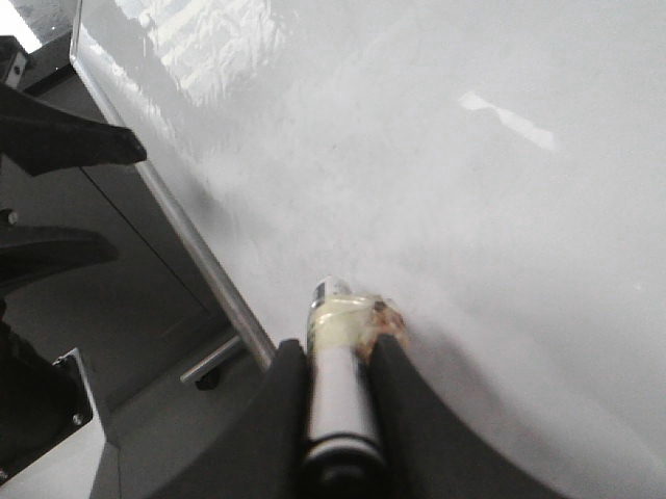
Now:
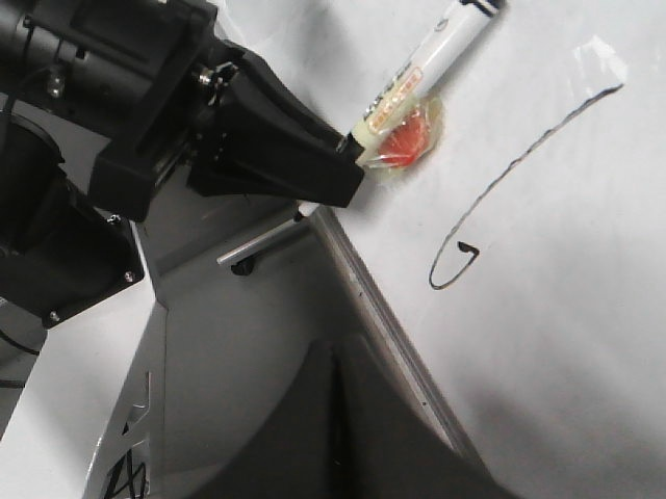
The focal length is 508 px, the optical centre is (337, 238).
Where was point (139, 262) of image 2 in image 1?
[88, 403]
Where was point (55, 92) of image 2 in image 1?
moved
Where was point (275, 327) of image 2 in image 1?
hidden
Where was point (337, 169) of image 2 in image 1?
moved
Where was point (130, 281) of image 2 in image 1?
[79, 423]
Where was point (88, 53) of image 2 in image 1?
moved
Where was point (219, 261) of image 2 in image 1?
[182, 379]
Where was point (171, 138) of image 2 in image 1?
moved
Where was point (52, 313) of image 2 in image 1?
[1, 469]
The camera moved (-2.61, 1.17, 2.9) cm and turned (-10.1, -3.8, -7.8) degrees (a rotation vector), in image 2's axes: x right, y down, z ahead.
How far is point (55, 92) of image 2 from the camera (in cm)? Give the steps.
Match in image 1: it moved, so can't triangulate
Depth by eye ≈ 20.3 cm
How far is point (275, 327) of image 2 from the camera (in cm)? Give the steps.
Match in image 1: hidden, so can't triangulate
Depth by eye ≈ 129.8 cm
